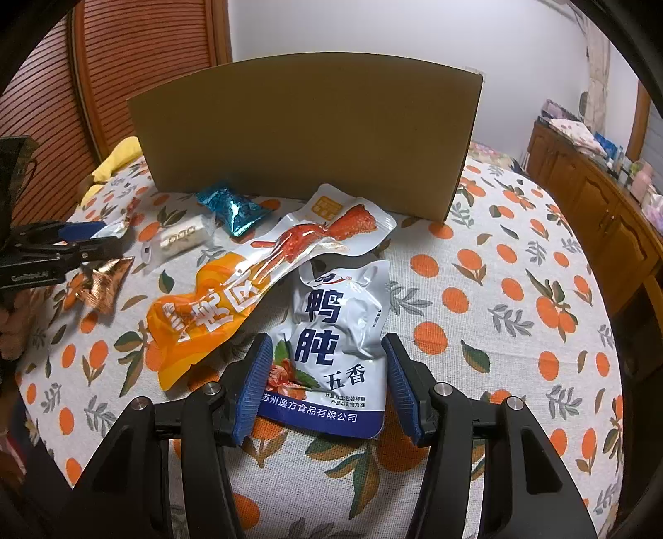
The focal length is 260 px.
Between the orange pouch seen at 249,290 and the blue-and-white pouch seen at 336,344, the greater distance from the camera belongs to the orange pouch.
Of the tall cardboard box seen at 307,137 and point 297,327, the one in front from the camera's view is point 297,327.
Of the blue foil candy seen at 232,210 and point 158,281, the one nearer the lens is point 158,281.
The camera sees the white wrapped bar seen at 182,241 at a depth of 16.8 cm.
